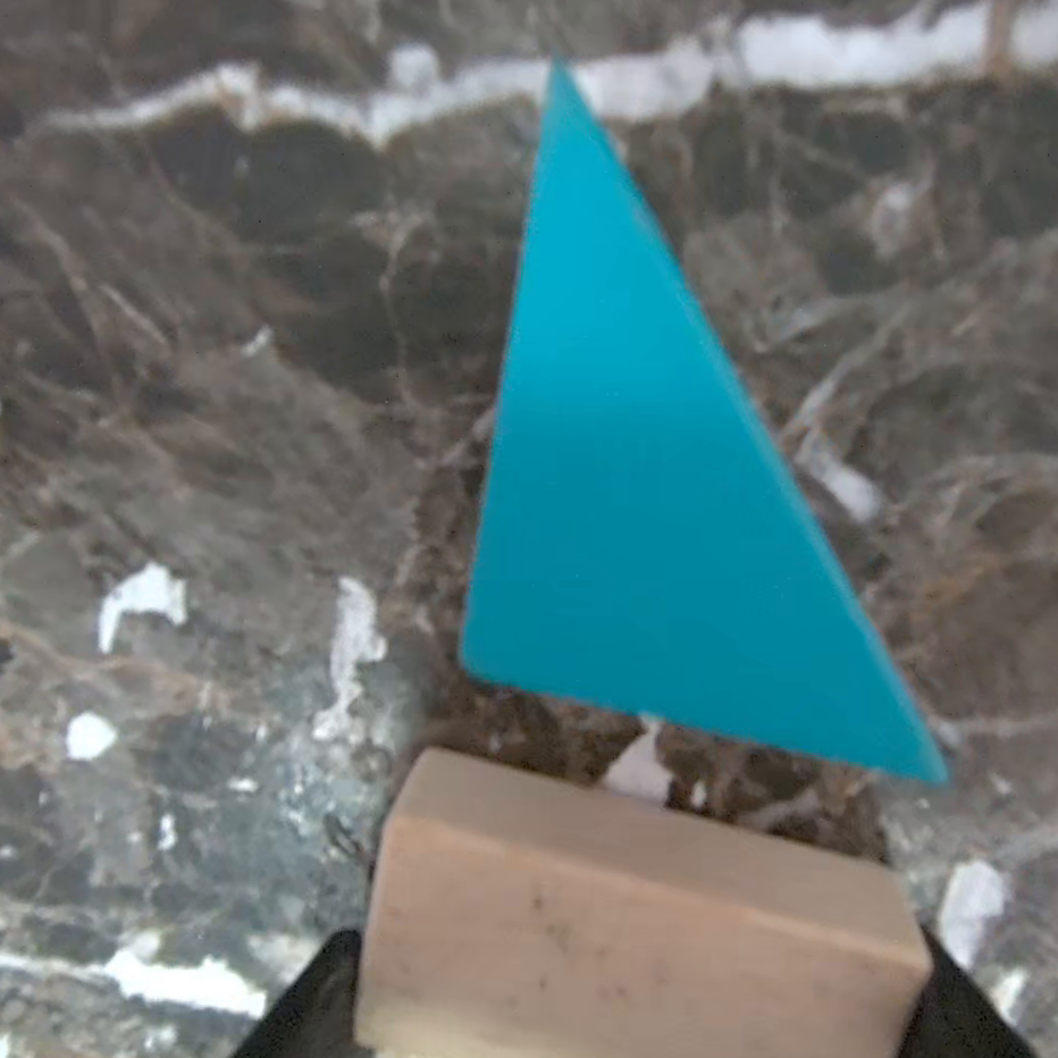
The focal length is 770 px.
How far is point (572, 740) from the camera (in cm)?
9.5
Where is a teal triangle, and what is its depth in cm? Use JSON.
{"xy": [664, 594], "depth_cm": 5.7}
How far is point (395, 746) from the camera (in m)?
0.095
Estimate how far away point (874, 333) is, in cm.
8.2
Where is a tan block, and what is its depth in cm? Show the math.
Location: (611, 948)
Opposite edges: (373, 893), (906, 1026)
Size in the image = √((906 - 373)² + (1026 - 893)²) = 549 px
Real size ≈ 5.9 cm
Distance from the camera = focal length · real size / size in the image = 770 · 5.9 / 549 = 8.3 cm
